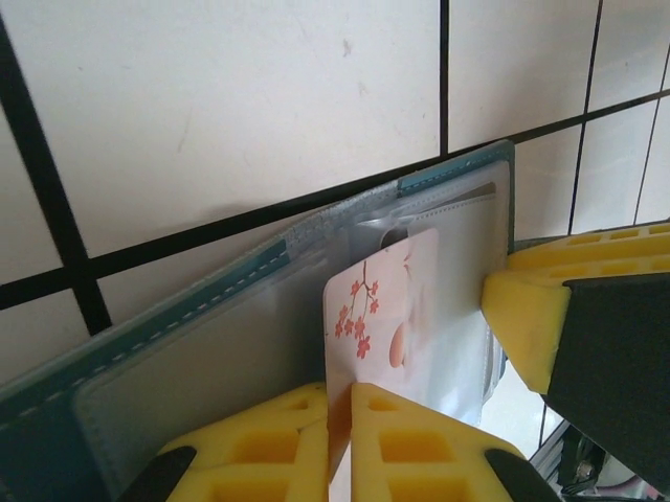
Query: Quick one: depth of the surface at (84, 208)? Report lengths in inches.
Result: The depth of the surface at (84, 208) is 2.7 inches.
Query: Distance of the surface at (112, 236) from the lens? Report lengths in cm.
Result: Seen from the camera, the surface at (112, 236) lies at a depth of 7.2 centimeters.
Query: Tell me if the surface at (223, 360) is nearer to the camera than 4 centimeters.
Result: no
